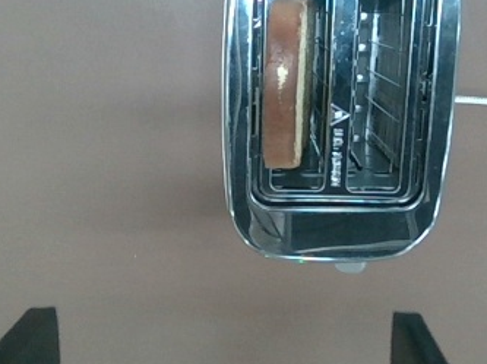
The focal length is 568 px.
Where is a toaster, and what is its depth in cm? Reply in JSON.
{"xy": [342, 74], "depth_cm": 37.2}
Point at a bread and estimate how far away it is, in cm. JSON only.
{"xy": [291, 81], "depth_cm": 34.6}
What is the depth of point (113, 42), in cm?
54.5
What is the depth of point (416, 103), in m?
0.383
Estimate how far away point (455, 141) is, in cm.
57.0
